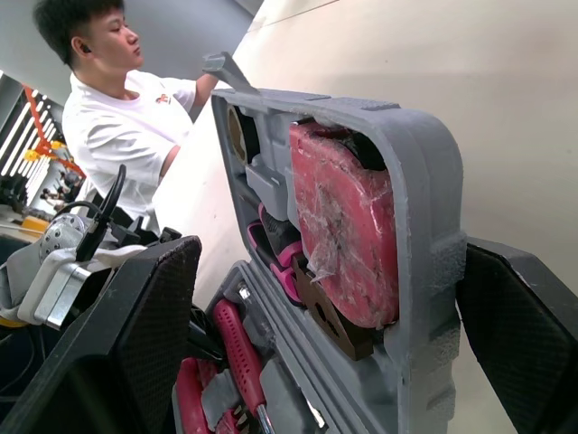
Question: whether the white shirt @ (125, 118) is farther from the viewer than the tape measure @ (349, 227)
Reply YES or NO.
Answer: YES

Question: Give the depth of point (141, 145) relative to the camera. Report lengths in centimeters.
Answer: Around 93.4 cm

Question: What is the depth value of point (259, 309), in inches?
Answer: Around 9.6 in

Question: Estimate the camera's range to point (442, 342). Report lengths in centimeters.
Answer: Around 8.6 cm

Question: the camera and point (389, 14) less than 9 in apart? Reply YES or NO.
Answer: NO

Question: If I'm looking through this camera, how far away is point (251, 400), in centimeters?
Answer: Around 21.0 cm

